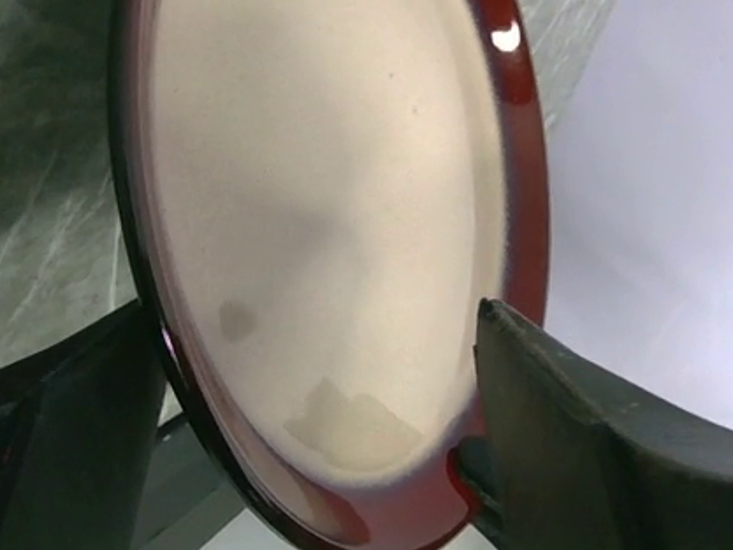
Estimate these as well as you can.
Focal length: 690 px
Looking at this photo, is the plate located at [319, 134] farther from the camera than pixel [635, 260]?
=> Nope.
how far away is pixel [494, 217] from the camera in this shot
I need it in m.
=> ~0.269 m.
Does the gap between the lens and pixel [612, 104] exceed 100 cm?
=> Nope.
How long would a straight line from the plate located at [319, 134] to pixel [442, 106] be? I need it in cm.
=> ~6.3 cm.
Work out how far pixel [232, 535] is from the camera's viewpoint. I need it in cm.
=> ~41.9 cm.
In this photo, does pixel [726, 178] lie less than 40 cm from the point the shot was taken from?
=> Nope.
